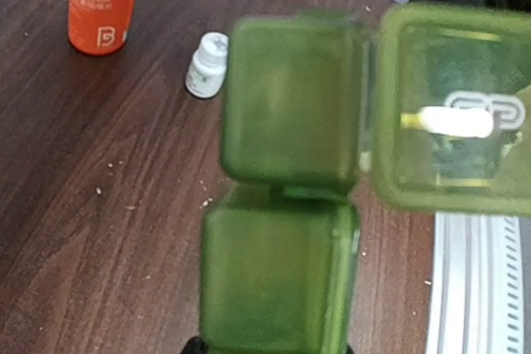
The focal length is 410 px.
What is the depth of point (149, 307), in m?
0.235
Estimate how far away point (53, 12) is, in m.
0.330
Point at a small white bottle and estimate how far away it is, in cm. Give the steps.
Pixel: (205, 77)
Endpoints: (198, 97), (220, 33)
Span in pixels = √((220 - 198)² + (97 - 33)²) = 68 px
Physical span ≈ 5.6 cm
Depth = focal length · physical span / span in pixels = 410 · 5.6 / 68 = 33.8 cm
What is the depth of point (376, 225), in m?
0.331
